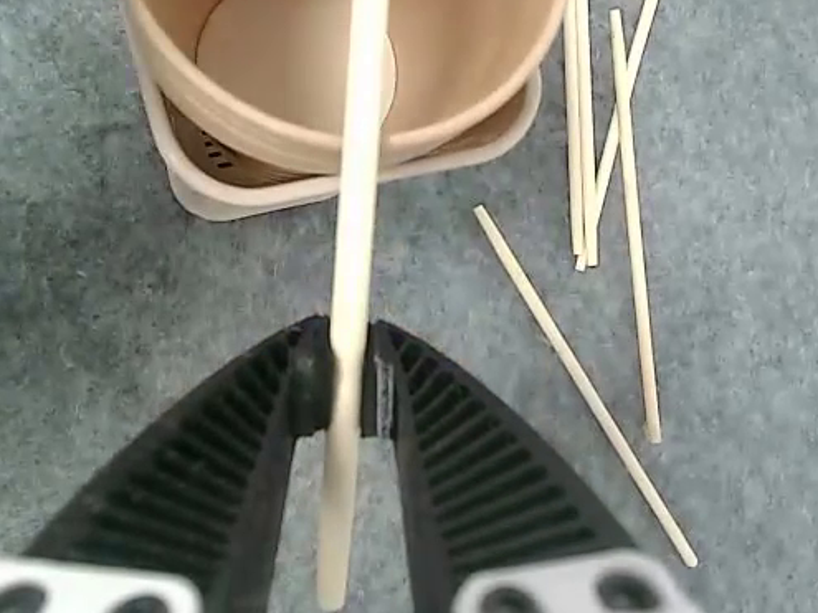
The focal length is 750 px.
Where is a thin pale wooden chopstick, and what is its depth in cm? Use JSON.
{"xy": [516, 273], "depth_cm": 33.0}
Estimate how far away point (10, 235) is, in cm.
27.5
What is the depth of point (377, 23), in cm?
12.6
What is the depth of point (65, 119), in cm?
28.2
